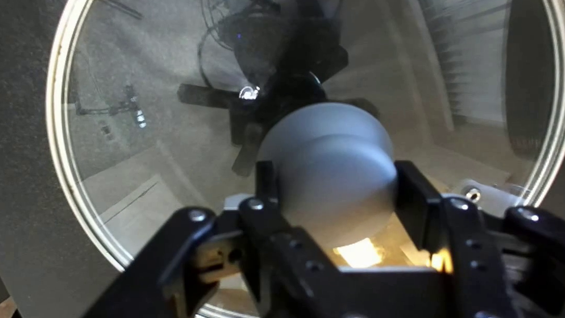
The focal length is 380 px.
How far off is point (174, 186) from whoever took this picture in cm? Format: JSON
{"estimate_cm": 23.0}

i need the depth for point (303, 203)
(in cm) Format: JSON
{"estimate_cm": 15.6}

Find the depth of point (13, 149). (in cm) Format: JSON
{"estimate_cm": 20.5}

Tell me the distance from the camera to point (155, 166). (in cm) Format: JSON
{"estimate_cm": 22.2}

Camera-wise, point (146, 79) or point (107, 259), which is closer? Format: JSON
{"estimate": "point (146, 79)"}

Between point (393, 63) and point (146, 79), what's the distance in cm? Format: JSON
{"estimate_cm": 13.4}

Where along the depth axis is point (393, 63), counting from the camera in cm? Format: JSON
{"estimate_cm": 21.2}

